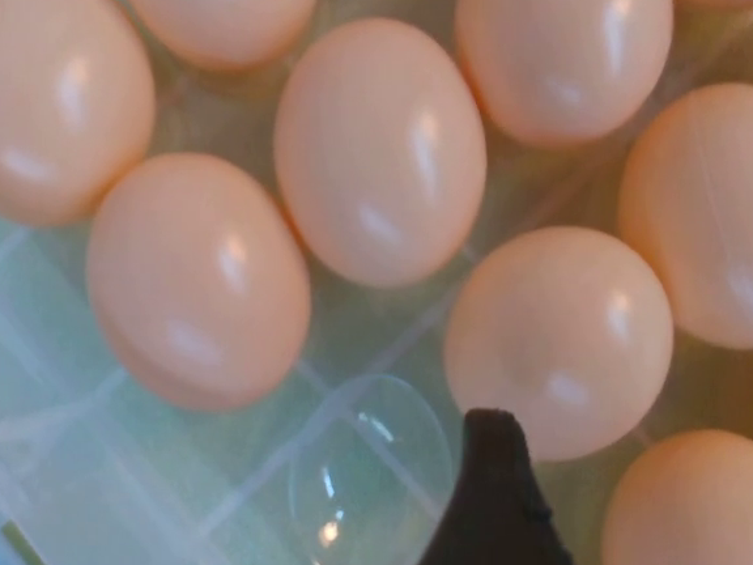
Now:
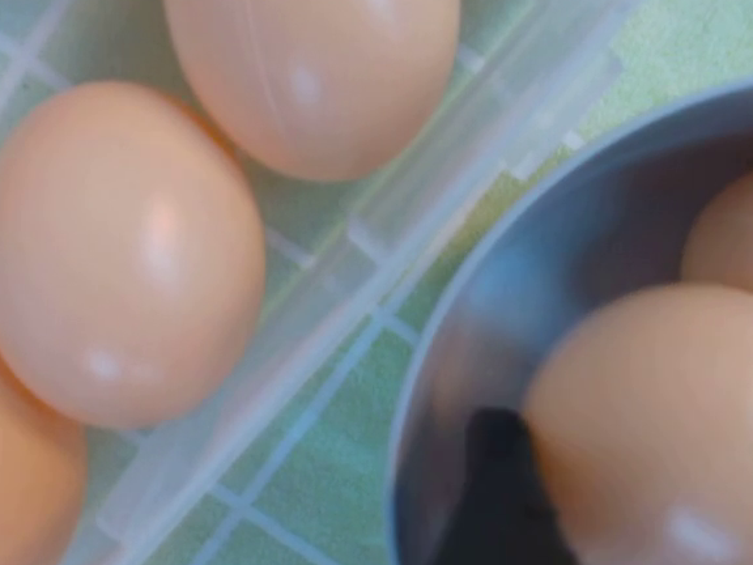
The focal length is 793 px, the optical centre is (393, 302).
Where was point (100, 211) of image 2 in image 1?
[727, 545]
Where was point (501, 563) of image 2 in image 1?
on the gripper
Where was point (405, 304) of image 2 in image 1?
out of view
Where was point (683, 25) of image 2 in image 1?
out of view
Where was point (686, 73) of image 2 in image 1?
out of view
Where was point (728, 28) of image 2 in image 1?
out of view
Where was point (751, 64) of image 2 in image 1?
out of view
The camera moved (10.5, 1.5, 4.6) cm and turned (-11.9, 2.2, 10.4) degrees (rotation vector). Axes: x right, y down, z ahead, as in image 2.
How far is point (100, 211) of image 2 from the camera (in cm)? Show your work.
Match in image 1: (727, 545)
Lens distortion: small
Without the rotation = (727, 545) rotated by (11.9, -2.2, -10.4) degrees = (703, 314)
Parallax in x = 703 - 100 = 603 px
Pixels from centre = 703 - 393 = 310 px
Depth = (focal length * move right - pixels from centre * move ahead) / parallax = (793 * 10.5 - 310 * 4.6) / 603 = (8326.5 - 1426) / 603 = 6900.5 / 603 = 11.4 cm
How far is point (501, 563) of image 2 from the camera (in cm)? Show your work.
Match in image 1: it moves with the camera, so can't triangulate
Depth by eye ~ 7.4 cm
